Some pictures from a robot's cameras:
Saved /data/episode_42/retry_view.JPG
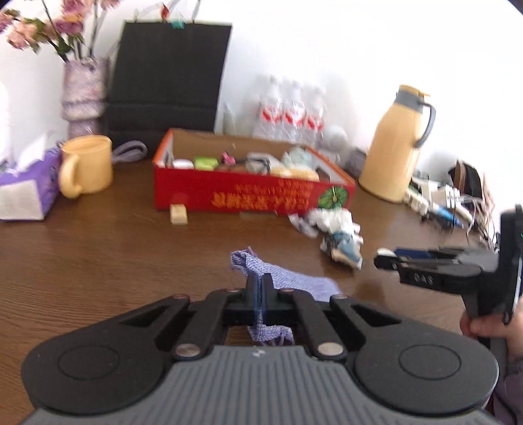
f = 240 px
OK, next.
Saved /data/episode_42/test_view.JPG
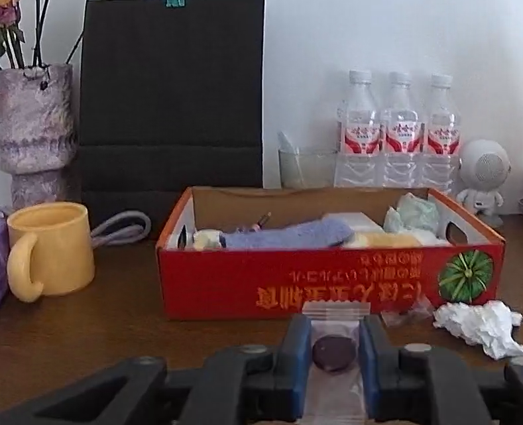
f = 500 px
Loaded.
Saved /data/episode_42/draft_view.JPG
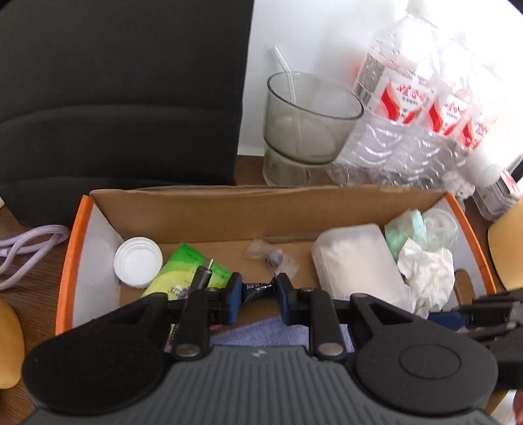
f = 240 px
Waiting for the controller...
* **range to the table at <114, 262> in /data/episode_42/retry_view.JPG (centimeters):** 24.3
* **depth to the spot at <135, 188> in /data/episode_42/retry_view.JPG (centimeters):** 39.3
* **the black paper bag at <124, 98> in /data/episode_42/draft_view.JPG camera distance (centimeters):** 10.6
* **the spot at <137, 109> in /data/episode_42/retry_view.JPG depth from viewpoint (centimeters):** 46.1
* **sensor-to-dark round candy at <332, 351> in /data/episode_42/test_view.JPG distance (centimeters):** 12.8
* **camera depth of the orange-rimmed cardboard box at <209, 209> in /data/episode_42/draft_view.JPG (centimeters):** 17.3
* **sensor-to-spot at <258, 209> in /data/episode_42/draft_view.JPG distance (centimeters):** 17.8
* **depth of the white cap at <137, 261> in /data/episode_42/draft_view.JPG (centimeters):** 17.2
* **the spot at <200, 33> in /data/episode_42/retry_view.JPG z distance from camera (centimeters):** 40.2
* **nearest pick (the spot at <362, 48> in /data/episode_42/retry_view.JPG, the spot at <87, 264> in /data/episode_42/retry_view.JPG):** spot at <87, 264> in /data/episode_42/retry_view.JPG
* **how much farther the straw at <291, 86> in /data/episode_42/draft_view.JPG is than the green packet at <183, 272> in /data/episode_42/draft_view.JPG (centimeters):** 3.2
